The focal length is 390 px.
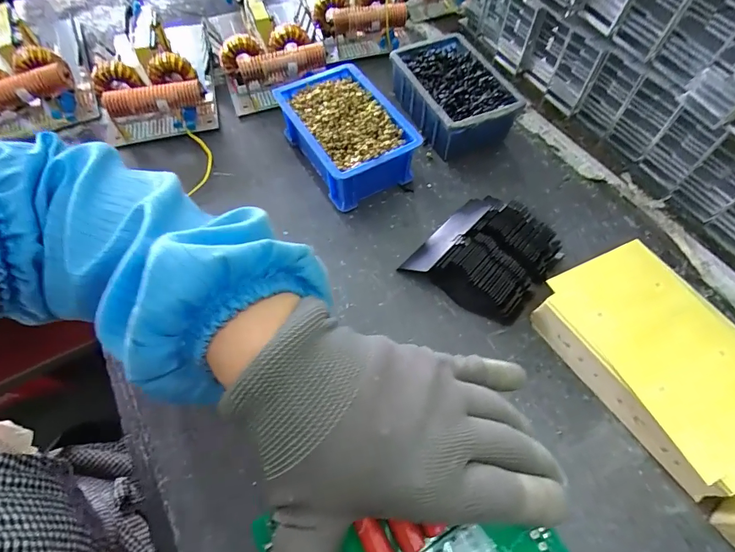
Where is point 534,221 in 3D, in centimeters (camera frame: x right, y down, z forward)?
(15.8, -5.2, 37.2)

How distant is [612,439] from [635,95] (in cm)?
36.1

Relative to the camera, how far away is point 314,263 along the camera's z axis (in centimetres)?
20.9

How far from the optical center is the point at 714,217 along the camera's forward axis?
0.405 m

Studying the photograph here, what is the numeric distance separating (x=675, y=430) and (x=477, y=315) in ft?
0.515

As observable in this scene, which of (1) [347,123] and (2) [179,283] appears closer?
(2) [179,283]

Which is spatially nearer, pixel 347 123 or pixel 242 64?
pixel 347 123

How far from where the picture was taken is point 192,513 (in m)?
0.273

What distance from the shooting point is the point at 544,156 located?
0.456 metres

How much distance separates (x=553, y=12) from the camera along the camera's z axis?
0.458 m

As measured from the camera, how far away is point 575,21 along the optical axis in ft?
1.449

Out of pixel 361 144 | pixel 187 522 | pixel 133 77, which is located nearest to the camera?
pixel 187 522

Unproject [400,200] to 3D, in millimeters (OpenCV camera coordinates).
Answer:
(35, -80, 418)

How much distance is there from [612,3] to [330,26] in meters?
0.325

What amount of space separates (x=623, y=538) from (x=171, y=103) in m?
0.562

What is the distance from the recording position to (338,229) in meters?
0.396

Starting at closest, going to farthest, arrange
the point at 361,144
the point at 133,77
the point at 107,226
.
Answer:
the point at 107,226 → the point at 361,144 → the point at 133,77

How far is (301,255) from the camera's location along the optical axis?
0.204m

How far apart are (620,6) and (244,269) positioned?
1.561 feet

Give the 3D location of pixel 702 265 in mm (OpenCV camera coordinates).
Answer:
(329, -11, 386)

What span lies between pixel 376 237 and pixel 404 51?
24.3cm

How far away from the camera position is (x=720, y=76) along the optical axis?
35.2cm

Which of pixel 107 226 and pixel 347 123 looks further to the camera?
pixel 347 123
